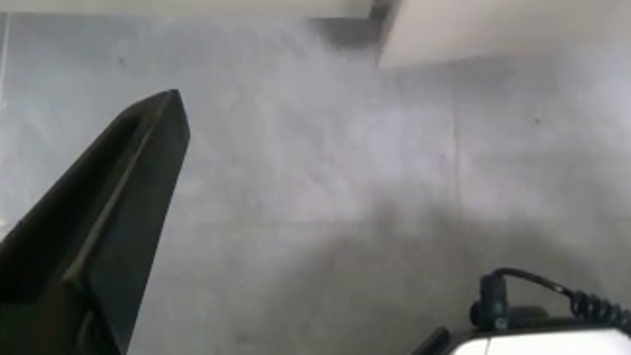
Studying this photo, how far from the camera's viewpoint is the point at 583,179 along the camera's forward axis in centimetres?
79.3

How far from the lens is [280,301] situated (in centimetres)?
76.3

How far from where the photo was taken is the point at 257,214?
2.546ft

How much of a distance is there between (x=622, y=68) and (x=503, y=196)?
0.811 ft

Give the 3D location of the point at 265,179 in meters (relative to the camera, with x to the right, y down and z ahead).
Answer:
(-0.061, 0.001, 0.782)

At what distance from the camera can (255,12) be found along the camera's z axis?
687mm

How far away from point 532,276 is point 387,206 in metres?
0.20

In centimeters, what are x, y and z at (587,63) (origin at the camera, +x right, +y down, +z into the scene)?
(36.4, -15.4, 81.5)

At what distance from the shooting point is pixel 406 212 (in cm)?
78.2

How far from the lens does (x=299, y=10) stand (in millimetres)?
684

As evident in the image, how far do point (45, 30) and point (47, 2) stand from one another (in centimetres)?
14.4

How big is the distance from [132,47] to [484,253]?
501 mm

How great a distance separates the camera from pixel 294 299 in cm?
76.4

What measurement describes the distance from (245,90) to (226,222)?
164 mm

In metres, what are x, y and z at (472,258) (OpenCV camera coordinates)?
(0.193, 0.100, 0.776)

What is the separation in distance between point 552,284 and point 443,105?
260 millimetres

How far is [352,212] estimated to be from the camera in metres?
0.78

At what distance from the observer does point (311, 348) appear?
0.76 metres
